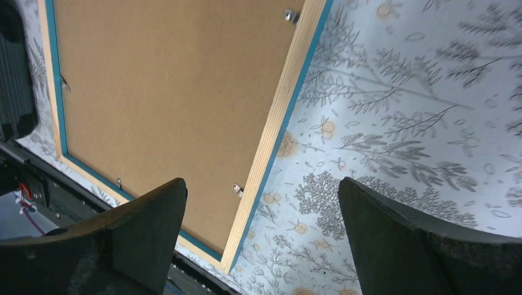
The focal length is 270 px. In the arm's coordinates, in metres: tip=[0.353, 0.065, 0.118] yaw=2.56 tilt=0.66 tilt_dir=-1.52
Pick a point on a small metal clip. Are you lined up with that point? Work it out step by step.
Small metal clip: at (238, 190)
Spot straight below the gripper: (314, 131)
Error right in the image ≈ -0.080 m
Error up in the image ≈ -0.075 m
Image right, in the arm's axes = (cos(yaw), sin(yaw)) = (cos(2.56), sin(2.56)) = (-0.836, 0.549)
Image up, in the arm's axes = (-sin(yaw), cos(yaw)) = (-0.549, -0.836)
Move = error right * image right + error up * image up = -0.080 * (-0.836, 0.549) + (-0.075) * (-0.549, -0.836) = (0.108, 0.019) m
Goal = tip + move = (0.353, 0.065) + (0.108, 0.019) = (0.461, 0.084) m
Length of the move = sqrt(0.108^2 + 0.019^2) = 0.110 m
Lined up (within 0.02 m)? 0.110 >= 0.02, so no
